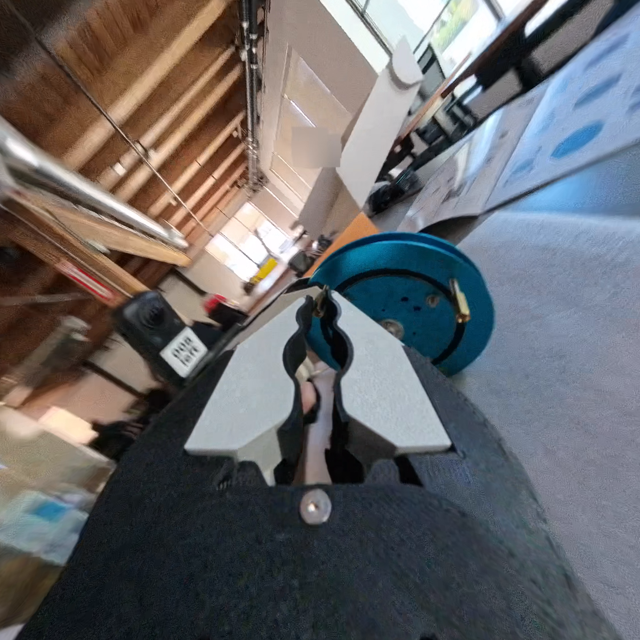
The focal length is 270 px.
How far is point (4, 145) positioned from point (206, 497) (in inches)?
121.68

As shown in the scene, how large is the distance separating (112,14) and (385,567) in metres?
4.282

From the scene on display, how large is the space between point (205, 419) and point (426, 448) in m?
0.056

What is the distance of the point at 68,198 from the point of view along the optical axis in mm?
3109

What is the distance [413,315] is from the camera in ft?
0.540

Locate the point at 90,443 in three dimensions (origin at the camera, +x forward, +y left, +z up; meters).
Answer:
(4.326, 3.703, -1.990)

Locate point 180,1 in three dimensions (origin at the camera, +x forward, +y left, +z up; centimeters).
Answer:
(291.5, 151.8, 345.4)

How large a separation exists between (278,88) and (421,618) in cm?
650.4

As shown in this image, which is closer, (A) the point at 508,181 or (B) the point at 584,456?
(B) the point at 584,456

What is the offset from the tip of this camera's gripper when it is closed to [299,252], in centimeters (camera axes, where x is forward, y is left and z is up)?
(42.3, 4.2, 13.2)

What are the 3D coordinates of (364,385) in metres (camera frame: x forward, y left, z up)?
(0.081, -0.013, -0.020)

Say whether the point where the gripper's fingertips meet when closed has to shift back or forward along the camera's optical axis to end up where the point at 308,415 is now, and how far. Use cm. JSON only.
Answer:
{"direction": "forward", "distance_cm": 9.5}

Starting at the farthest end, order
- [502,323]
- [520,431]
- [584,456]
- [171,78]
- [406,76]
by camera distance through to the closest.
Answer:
[171,78]
[406,76]
[502,323]
[520,431]
[584,456]

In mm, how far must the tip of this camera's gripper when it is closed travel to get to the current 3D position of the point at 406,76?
586

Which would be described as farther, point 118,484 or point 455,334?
point 455,334

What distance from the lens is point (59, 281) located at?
3784mm

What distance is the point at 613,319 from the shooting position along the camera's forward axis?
0.444 ft

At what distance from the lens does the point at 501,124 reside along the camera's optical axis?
42.0 cm

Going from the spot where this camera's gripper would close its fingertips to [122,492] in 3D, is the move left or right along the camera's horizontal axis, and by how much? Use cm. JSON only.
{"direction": "left", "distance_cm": 4.0}

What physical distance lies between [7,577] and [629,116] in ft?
10.161

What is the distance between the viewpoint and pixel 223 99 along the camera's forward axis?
186.55 inches

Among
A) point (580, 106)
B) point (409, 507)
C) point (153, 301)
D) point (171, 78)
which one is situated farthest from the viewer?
point (171, 78)

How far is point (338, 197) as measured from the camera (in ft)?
2.691

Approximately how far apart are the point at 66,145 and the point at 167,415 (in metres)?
4.221

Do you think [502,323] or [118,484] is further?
[502,323]

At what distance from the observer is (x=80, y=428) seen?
4.453 meters

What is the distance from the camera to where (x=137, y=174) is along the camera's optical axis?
3986mm
